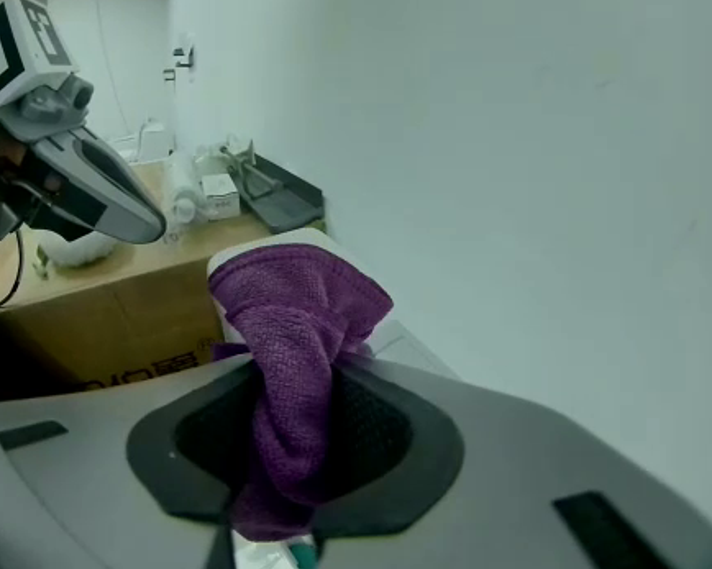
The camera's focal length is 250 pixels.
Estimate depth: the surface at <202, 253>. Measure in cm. 30.1
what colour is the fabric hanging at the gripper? It's purple.
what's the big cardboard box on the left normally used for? It's for packing, storing or shipping things.
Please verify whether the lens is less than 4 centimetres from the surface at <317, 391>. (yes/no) No
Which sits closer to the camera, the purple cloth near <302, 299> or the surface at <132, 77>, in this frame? purple cloth near <302, 299>
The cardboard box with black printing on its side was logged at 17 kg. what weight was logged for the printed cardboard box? 17 kg
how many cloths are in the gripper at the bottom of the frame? just one
